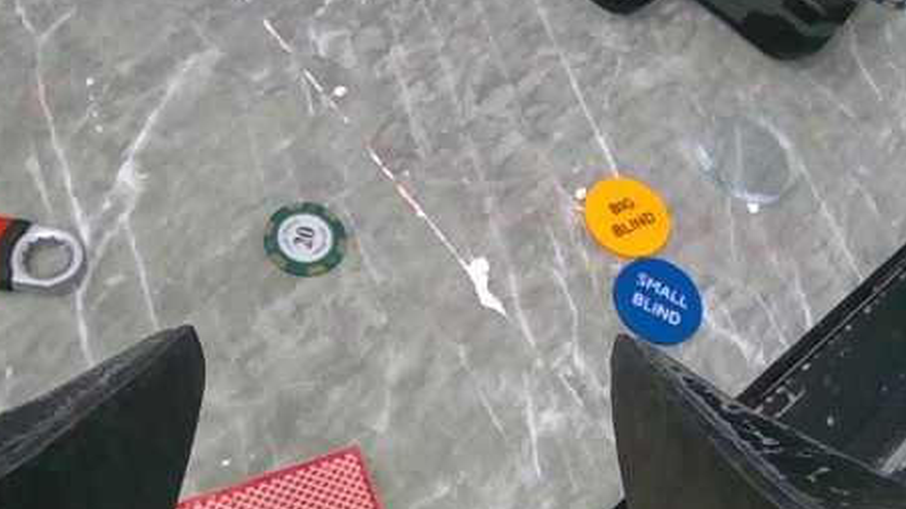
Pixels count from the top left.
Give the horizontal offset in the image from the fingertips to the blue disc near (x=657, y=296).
The side-to-side move that centers the gripper on the blue disc near (x=657, y=296) is 12cm right.
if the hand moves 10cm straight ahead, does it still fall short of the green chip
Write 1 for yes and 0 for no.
1
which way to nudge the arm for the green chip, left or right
In the photo, the green chip is found to the left of the gripper.
